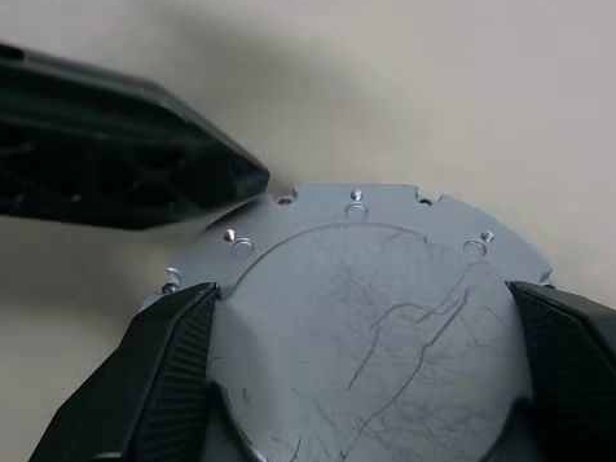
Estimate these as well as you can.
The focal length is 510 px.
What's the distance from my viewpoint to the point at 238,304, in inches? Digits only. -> 3.7
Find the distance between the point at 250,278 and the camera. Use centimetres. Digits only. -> 9.7
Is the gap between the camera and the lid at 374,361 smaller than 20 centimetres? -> Yes.
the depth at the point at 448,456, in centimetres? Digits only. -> 7.6
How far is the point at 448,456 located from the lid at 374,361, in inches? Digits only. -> 0.7
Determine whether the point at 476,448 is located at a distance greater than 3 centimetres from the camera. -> Yes.
